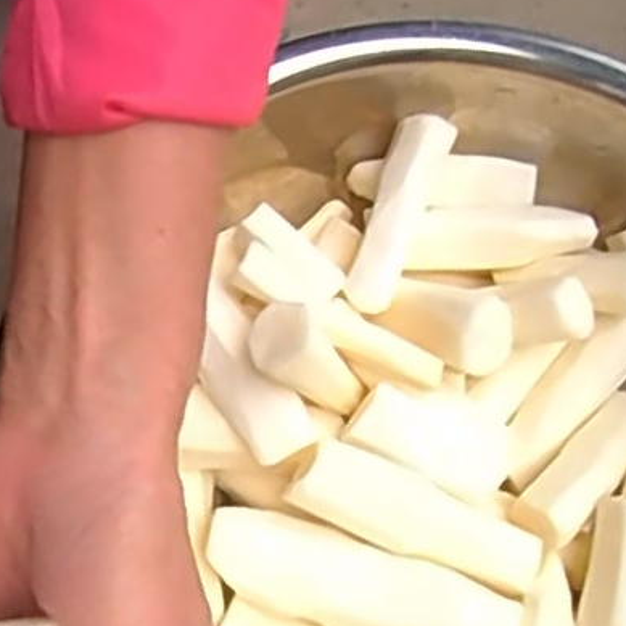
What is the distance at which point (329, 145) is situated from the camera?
0.511m

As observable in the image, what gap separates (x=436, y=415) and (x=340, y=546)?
70 mm

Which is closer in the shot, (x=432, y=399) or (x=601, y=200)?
(x=432, y=399)

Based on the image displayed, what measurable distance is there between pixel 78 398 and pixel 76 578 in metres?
0.043

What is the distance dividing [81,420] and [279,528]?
0.174m

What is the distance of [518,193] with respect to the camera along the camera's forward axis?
48.1cm

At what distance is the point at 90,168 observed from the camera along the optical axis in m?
0.280

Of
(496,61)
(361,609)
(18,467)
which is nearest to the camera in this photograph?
(18,467)

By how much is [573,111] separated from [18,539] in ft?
1.034

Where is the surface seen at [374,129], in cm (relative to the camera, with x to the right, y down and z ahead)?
(3.1, -9.2, 49.9)

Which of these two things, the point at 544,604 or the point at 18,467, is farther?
the point at 544,604

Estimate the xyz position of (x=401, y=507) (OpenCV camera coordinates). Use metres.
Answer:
(0.037, 0.079, 0.423)

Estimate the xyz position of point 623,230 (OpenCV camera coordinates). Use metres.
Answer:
(0.151, -0.040, 0.480)

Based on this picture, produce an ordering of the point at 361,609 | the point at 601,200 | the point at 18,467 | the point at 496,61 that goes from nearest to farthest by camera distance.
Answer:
1. the point at 18,467
2. the point at 361,609
3. the point at 496,61
4. the point at 601,200

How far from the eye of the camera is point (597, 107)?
1.493ft

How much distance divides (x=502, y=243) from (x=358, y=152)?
91 mm

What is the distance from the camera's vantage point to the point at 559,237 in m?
0.466

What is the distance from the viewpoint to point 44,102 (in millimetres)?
283

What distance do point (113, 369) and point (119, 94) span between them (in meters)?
0.074

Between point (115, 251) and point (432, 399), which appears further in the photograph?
point (432, 399)

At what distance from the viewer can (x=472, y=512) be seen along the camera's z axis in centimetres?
42.7

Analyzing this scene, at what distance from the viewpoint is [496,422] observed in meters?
0.465

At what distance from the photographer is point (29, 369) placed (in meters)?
0.273
